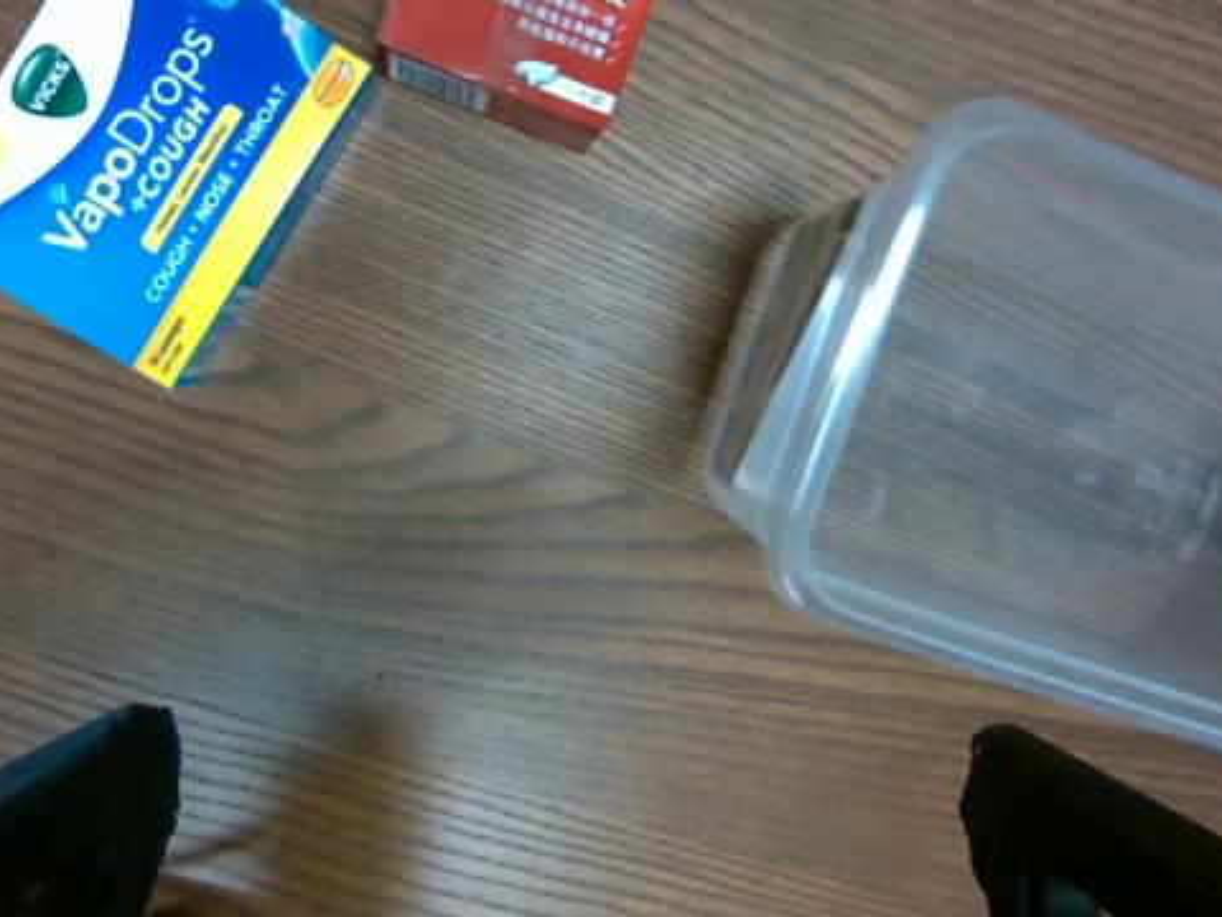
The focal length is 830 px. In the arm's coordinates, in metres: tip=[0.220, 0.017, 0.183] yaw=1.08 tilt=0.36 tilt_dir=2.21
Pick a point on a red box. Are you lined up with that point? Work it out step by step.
Red box: pixel (523, 59)
Where the gripper would land: (476, 484)
Error right in the image ≈ 0.012 m
Error up in the image ≈ 0.130 m
Image right, in the arm's axes = (cos(yaw), sin(yaw)) = (cos(1.08), sin(1.08)) = (0.471, 0.882)
Image up, in the arm's axes = (-sin(yaw), cos(yaw)) = (-0.882, 0.471)
Move = error right × image right + error up × image up = 0.012 × (0.471, 0.882) + 0.130 × (-0.882, 0.471) = (-0.109, 0.072) m
New position = tip + move = (0.220, 0.017) + (-0.109, 0.072) = (0.111, 0.089) m
Length of the move = √((-0.109)² + 0.072²) = 0.131 m
Lined up (within 0.02 m)? 0.131 ≥ 0.02, so no
